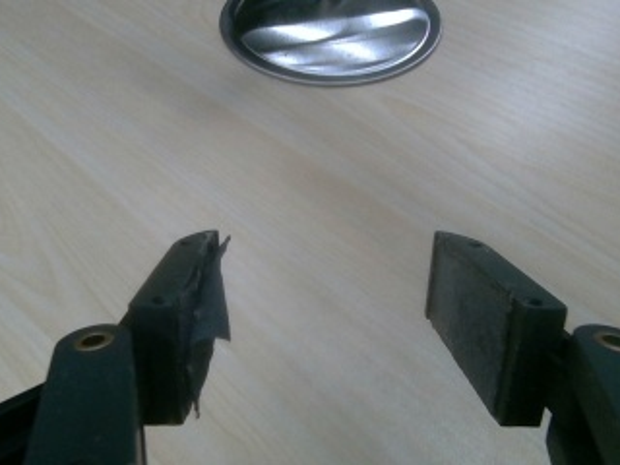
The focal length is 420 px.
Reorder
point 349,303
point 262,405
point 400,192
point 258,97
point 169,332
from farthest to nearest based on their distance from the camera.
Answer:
point 258,97 → point 400,192 → point 349,303 → point 262,405 → point 169,332

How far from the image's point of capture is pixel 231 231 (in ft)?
0.626

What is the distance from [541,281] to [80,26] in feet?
1.034

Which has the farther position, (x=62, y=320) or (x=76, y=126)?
(x=76, y=126)

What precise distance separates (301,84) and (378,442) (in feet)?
0.631

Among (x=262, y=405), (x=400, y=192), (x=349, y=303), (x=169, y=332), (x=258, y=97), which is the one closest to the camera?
(x=169, y=332)

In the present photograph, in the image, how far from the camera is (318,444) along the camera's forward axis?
0.145m

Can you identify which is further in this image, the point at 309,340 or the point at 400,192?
the point at 400,192

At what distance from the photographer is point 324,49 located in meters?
0.262

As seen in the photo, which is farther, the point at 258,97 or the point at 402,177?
the point at 258,97

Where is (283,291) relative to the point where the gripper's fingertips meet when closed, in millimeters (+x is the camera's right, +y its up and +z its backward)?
(-13, -18, -63)

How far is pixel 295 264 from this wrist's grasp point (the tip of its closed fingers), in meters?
0.071

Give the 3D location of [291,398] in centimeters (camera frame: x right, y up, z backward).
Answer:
(-0.7, -6.0, -15.3)

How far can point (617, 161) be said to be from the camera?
0.224 meters

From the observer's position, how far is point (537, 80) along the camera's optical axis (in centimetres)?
25.9

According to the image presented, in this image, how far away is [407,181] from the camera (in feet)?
0.693

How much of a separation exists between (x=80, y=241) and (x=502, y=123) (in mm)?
225

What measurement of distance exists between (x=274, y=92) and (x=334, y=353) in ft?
0.511

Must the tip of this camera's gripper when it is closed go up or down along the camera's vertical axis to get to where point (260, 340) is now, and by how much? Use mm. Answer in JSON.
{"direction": "down", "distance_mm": 36}

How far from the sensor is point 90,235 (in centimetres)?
18.6

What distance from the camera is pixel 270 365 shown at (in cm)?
15.9

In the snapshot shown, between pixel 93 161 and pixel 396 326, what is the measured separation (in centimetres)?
16.8

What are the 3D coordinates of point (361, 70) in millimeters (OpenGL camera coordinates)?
(30, 96, -252)

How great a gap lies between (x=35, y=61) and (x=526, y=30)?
321mm

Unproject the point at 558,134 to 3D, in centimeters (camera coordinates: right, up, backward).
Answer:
(13.4, 5.3, -23.3)

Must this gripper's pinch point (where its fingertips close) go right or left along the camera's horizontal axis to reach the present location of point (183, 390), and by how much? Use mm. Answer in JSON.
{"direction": "left", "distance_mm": 24}

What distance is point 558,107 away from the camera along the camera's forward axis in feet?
0.807
